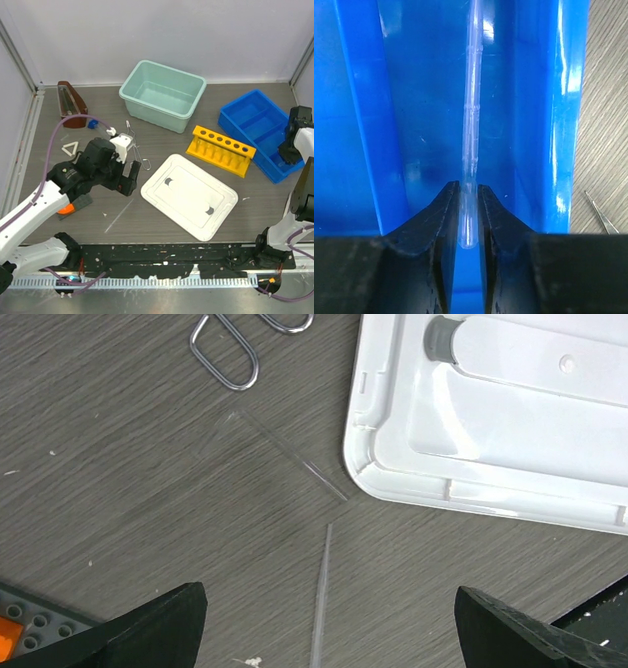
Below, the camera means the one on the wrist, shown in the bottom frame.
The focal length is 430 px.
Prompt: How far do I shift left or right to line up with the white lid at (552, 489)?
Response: About 15.8 centimetres right.

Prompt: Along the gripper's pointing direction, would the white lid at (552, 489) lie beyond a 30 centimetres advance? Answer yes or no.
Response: No

